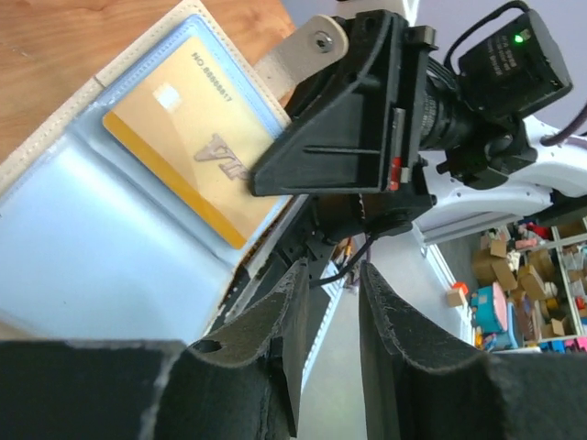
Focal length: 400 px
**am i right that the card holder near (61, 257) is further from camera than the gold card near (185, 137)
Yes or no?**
No.

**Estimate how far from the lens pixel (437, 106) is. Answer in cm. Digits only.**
26.1

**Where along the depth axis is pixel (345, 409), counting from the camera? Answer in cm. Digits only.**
44.8

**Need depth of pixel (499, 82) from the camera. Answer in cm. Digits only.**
24.7

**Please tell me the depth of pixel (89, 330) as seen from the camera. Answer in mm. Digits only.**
140

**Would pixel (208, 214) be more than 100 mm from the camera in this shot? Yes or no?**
Yes.

